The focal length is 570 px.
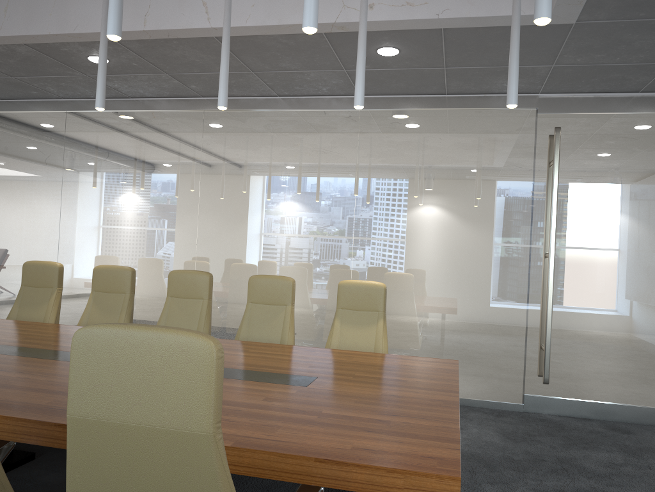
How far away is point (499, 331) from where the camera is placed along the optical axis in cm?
632

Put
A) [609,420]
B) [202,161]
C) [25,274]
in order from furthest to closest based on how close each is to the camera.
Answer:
1. [202,161]
2. [609,420]
3. [25,274]

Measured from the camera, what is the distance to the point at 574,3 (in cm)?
404

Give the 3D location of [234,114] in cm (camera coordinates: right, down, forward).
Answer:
(-116, -163, 708)

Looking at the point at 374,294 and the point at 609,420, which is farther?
the point at 609,420

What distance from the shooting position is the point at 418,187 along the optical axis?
21.5 feet

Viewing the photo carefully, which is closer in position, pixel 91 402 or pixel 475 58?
pixel 91 402

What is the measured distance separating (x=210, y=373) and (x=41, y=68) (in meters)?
6.06

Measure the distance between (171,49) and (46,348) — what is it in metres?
3.08

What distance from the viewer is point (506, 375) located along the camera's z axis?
6.29 m

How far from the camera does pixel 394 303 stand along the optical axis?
6.58 m

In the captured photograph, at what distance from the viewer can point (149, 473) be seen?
153 cm

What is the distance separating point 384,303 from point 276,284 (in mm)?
969

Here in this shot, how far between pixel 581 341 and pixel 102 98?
5293 millimetres

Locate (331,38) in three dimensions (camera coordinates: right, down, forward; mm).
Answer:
(36, -1811, 4965)

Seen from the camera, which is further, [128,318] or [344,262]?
[344,262]

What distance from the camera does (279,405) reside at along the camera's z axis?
2698 millimetres

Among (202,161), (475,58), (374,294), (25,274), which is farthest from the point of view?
(202,161)

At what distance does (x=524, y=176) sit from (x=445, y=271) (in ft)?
4.48

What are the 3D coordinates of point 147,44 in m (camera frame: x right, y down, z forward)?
(-1.70, -1.90, 5.35)

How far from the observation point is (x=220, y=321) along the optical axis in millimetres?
7057

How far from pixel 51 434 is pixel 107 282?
3.33m

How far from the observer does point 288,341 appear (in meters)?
4.91
